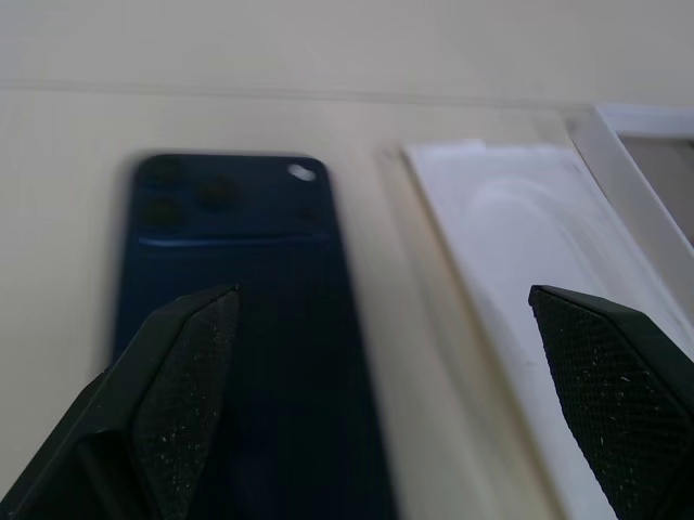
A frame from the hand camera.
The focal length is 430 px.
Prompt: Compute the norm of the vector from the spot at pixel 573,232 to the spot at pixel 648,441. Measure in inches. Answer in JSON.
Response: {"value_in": 6.5}

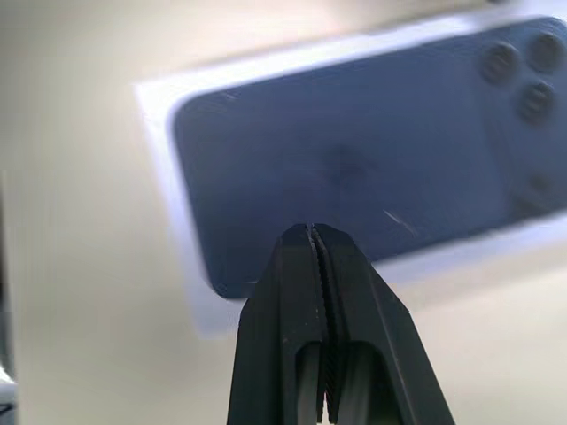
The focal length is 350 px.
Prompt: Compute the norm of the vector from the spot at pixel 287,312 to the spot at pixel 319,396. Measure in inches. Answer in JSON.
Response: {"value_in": 0.7}

